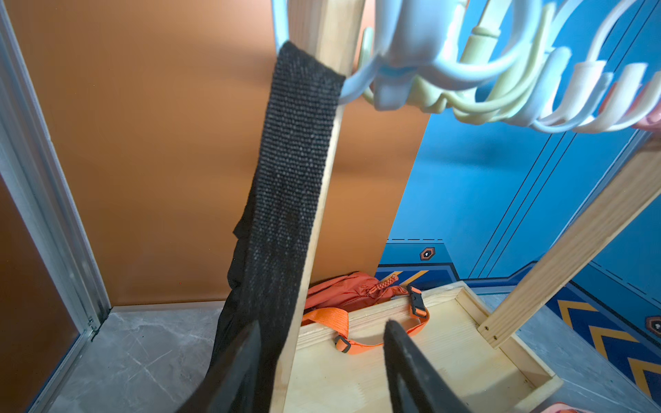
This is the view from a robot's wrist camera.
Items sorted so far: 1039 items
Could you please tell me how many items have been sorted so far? 1039 items.
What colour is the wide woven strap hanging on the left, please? The woven strap is black.
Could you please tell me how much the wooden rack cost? Sorry, the photo can't tell me that.
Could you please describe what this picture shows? A wooden rack with pastel plastic hooks has a black woven strap hanging from it, with a red bag and an orange strap in the shallow wooden tray at its base, in front of orange and blue panels.
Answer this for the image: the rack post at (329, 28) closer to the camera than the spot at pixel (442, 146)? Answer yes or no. Yes.
